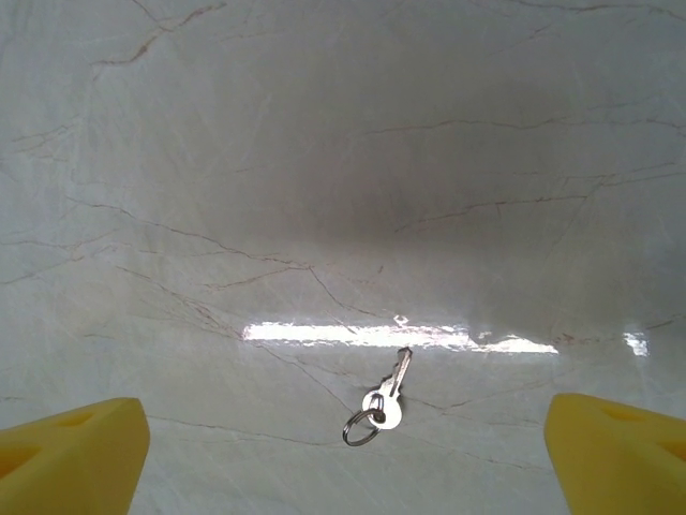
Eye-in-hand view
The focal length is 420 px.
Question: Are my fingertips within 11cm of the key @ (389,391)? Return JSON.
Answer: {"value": true}

